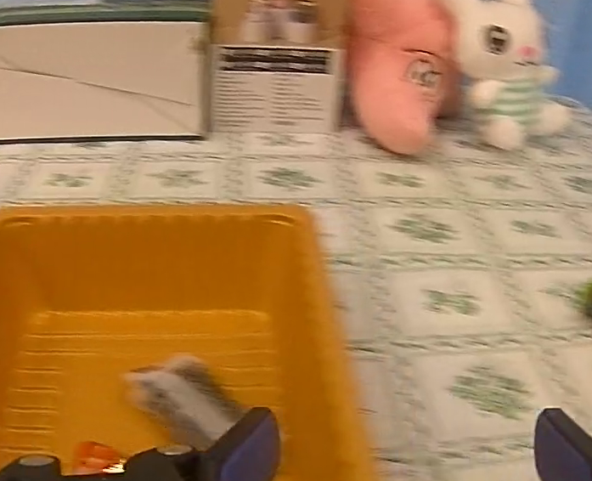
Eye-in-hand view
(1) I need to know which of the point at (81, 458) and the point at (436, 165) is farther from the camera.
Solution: the point at (436, 165)
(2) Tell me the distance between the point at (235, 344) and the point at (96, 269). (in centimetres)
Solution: about 10.2 centimeters
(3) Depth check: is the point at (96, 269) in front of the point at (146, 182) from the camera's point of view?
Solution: yes
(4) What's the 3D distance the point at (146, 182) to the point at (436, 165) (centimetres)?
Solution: about 27.5 centimeters
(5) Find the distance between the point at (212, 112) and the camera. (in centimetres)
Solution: about 63.7 centimeters
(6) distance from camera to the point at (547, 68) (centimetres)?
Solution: about 64.9 centimeters
